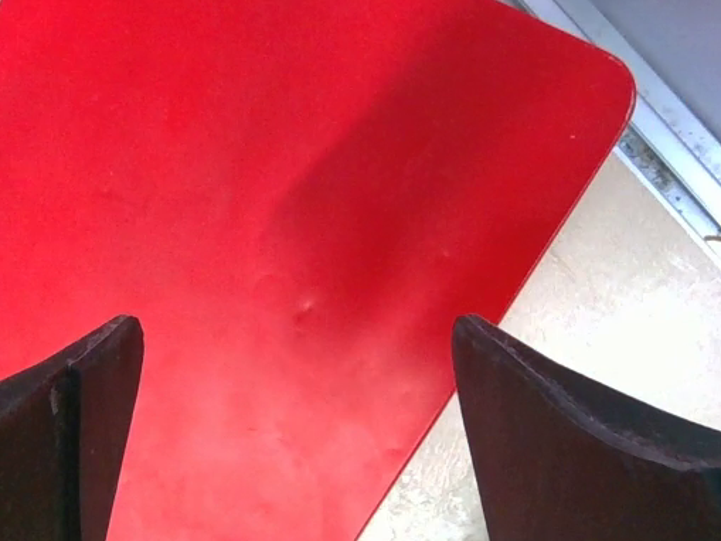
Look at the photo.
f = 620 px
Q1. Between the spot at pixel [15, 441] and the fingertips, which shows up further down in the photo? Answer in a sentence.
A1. In the photo, the spot at pixel [15, 441] appears further down.

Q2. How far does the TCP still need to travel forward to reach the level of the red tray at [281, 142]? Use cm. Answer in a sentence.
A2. The gripper's remaining advance to be level with the red tray at [281, 142] is 6.5 cm.

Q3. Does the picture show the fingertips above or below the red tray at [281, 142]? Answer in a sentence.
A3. In the picture, the fingertips are below the red tray at [281, 142].

